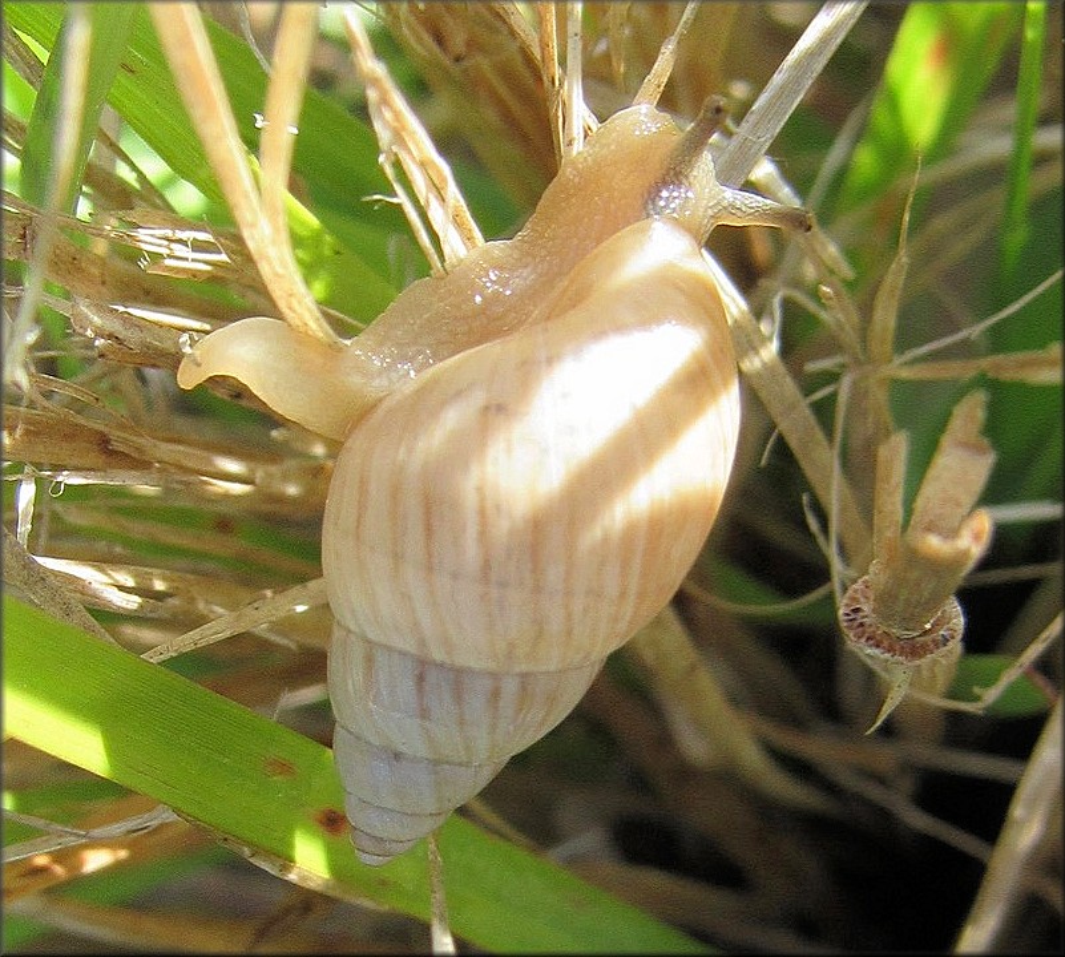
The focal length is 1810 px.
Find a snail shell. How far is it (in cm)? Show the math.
Pixel: (513, 467)
Opposite edges: (354, 839), (668, 121)
Size in pixels = √((668 − 354)² + (839 − 121)²) = 784 px
Actual size ≈ 3.0 cm
Distance = focal length × actual size / size in pixels = 1810 × 3.0 / 784 = 6.9 cm
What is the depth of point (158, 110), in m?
0.074
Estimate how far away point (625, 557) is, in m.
0.068
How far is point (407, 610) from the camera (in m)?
0.068
